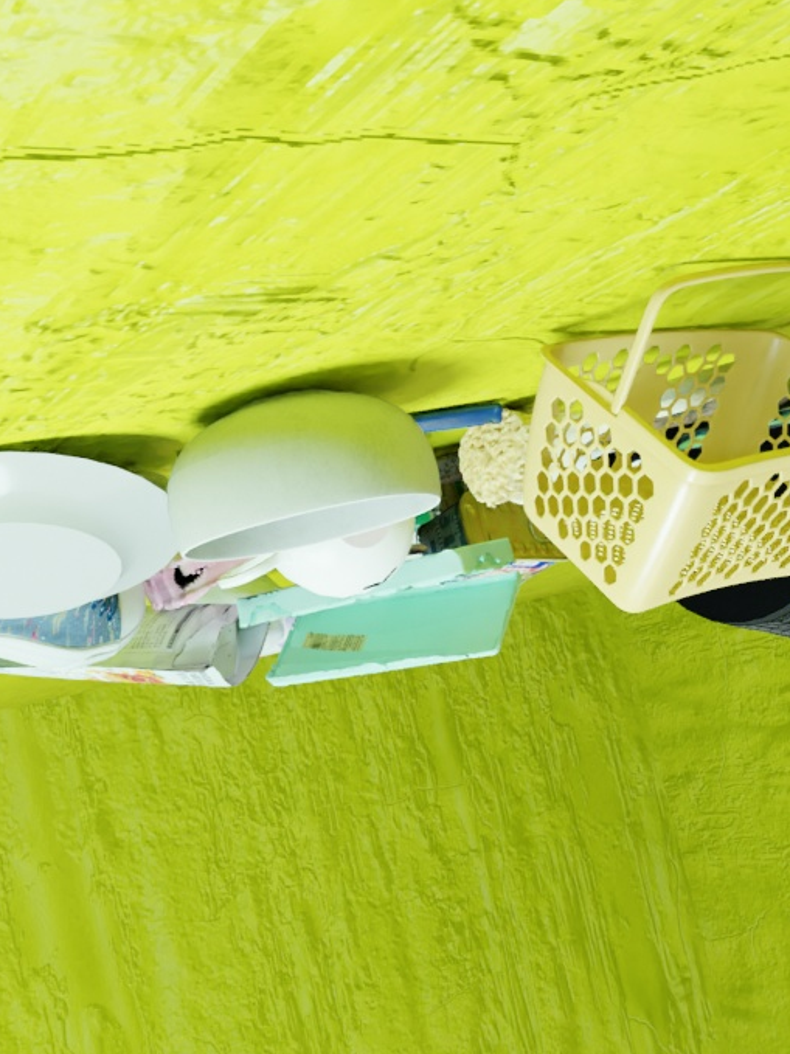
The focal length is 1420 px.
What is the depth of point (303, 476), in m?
0.668
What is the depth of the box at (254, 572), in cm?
99.8
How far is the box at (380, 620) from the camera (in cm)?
93.2
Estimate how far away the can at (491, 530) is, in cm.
99.5
